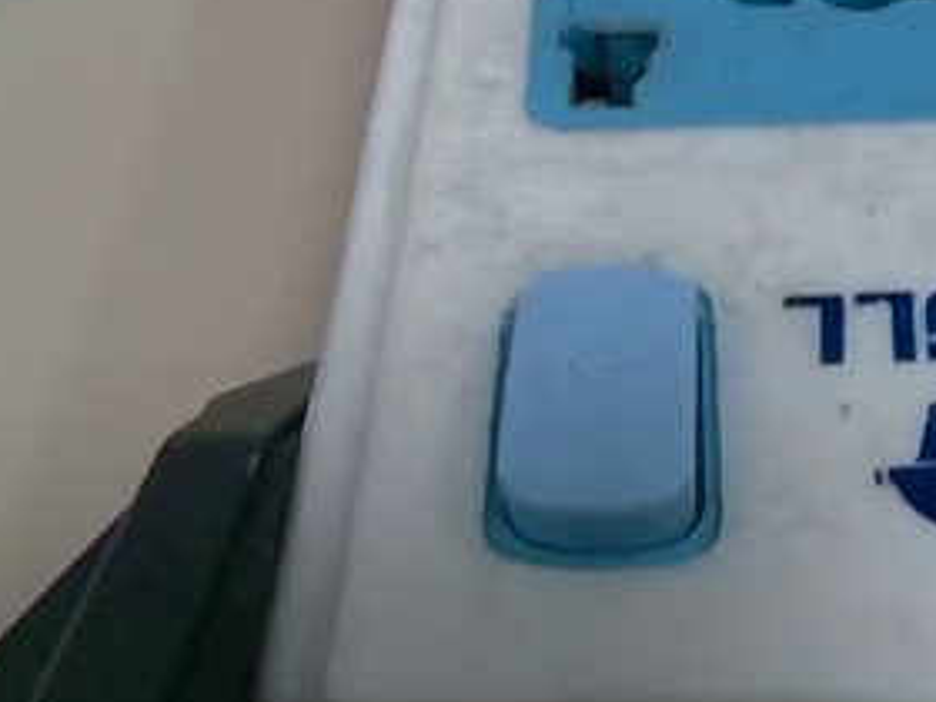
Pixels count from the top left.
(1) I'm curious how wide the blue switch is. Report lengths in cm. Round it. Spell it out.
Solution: One centimetre
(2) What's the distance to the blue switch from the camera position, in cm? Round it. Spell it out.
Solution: Seven centimetres
